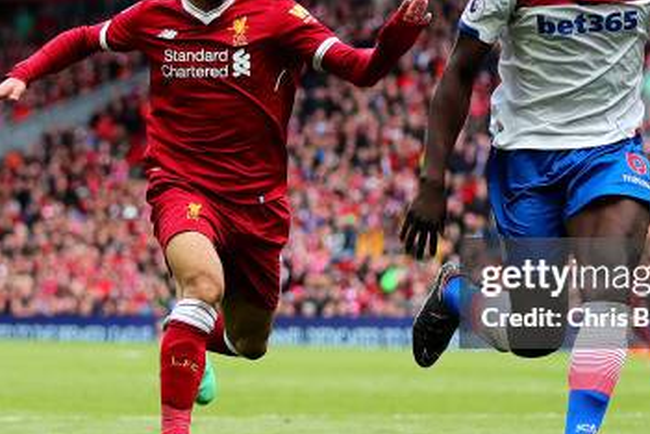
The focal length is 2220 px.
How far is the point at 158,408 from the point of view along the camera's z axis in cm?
1875

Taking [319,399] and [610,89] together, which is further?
[319,399]

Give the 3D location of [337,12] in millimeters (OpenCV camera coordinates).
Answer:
(280, -4430, 47913)

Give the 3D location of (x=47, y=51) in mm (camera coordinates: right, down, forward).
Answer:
(-1408, -840, 11240)

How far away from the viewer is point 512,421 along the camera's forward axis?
16.5 meters

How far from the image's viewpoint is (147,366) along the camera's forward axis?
28.9m

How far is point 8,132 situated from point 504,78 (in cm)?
4311

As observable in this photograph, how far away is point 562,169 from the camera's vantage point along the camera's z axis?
389 inches

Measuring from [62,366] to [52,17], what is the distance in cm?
2978

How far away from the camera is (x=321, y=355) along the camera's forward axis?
32.4m

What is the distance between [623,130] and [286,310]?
1141 inches

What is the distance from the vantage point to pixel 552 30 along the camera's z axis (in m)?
9.86

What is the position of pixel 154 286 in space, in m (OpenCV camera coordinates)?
(-3.16, 1.29, 41.22)

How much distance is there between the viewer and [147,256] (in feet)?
140

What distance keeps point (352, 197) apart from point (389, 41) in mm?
29538

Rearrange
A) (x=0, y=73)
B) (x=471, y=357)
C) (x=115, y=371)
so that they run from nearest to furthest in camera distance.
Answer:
(x=115, y=371) → (x=471, y=357) → (x=0, y=73)

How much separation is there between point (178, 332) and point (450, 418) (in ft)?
22.9

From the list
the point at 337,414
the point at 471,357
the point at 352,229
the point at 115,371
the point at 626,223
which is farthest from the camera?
the point at 352,229

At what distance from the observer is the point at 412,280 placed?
1433 inches

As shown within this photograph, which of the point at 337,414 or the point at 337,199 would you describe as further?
the point at 337,199

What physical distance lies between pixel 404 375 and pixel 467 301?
598 inches

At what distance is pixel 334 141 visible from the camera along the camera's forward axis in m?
42.7

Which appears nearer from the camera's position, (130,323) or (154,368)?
(154,368)
